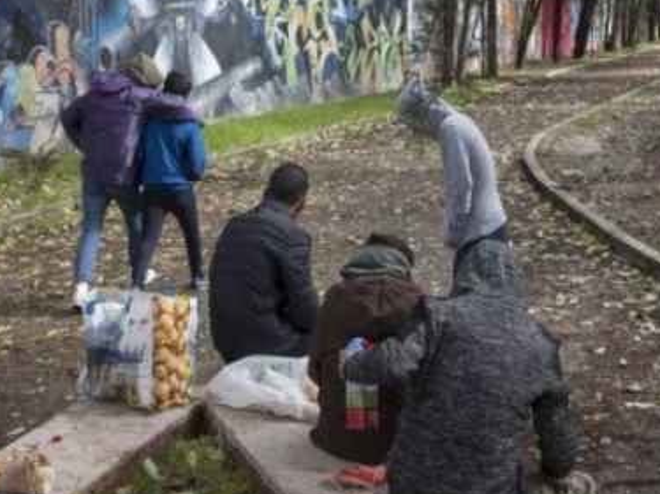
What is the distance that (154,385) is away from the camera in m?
5.73

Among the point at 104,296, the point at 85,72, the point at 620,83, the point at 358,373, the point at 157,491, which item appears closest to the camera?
the point at 358,373

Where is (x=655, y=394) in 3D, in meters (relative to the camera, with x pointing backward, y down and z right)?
(-6.78, 0.77, 1.69)

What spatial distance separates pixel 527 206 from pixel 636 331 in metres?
5.11

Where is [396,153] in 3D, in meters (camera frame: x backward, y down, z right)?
(-18.07, -1.30, 0.93)

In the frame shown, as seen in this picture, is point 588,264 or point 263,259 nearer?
point 263,259

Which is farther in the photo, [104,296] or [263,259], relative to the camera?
[104,296]

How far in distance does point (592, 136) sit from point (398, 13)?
46.2 feet

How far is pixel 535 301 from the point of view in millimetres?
8886

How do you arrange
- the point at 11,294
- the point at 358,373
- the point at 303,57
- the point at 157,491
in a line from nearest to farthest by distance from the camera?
the point at 358,373 → the point at 157,491 → the point at 11,294 → the point at 303,57

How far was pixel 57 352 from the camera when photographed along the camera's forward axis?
7742 mm

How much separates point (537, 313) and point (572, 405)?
6.55ft

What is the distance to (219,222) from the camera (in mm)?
12425

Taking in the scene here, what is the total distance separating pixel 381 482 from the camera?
4827 millimetres

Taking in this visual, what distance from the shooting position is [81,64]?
17428 millimetres

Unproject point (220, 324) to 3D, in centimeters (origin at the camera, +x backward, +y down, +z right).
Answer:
(-623, 37, -53)

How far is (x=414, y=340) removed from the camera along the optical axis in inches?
162

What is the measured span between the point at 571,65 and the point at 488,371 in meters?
38.8

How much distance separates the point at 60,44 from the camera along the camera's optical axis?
55.2 feet

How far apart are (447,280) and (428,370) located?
566 cm

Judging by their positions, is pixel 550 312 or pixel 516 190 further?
pixel 516 190

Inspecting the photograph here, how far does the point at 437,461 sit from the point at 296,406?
66.8 inches

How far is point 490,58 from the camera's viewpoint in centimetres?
3373
